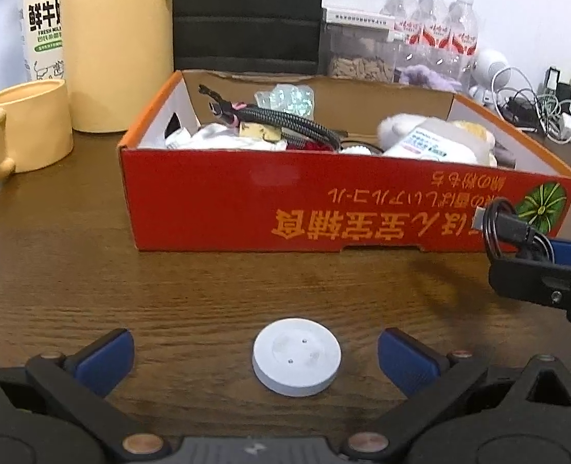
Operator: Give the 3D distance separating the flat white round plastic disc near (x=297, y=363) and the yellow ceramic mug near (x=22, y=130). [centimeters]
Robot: About 33.3 centimeters, straight-line.
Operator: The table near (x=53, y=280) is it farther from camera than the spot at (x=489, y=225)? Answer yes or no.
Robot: yes
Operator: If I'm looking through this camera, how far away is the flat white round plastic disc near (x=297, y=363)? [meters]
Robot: 0.167 meters from the camera.
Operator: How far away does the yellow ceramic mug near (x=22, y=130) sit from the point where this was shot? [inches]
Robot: The yellow ceramic mug near (x=22, y=130) sits about 11.8 inches away.
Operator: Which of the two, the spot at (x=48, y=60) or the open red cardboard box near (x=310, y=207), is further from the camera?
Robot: That would be the spot at (x=48, y=60).
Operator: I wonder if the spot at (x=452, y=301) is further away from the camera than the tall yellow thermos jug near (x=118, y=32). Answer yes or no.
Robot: no
